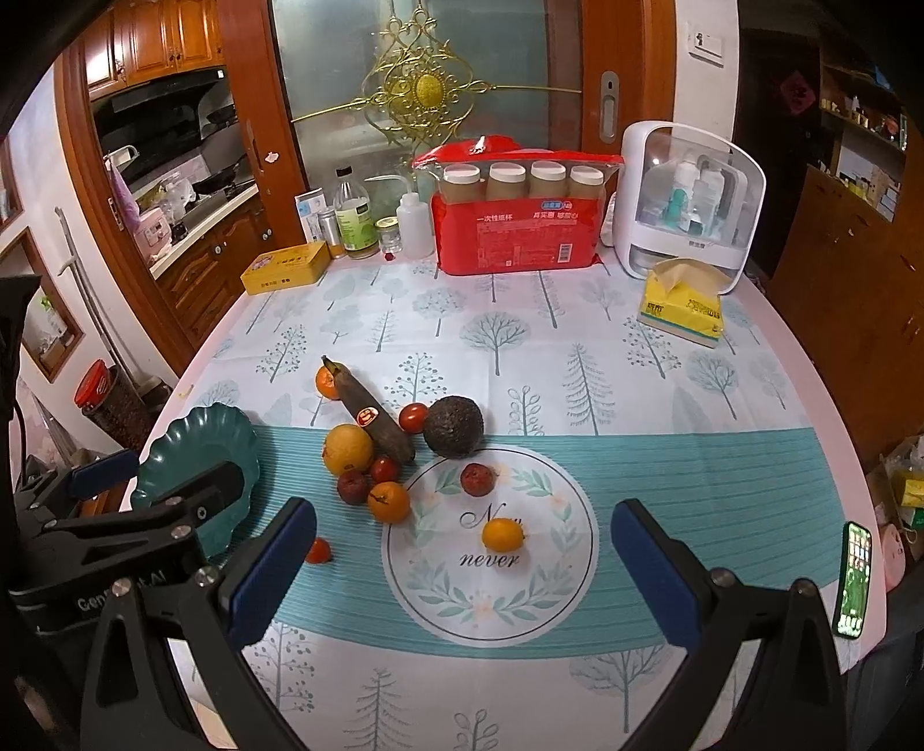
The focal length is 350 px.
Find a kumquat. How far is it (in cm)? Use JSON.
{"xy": [504, 534], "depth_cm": 28.5}
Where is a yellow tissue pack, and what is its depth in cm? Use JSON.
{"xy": [684, 304], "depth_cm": 42.9}
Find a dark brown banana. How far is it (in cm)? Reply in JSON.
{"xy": [376, 418], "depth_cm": 36.5}
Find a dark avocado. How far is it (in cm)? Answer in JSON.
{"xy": [454, 426], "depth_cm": 32.8}
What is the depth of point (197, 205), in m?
1.133
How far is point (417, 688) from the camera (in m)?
0.221
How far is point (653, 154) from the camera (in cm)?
40.0
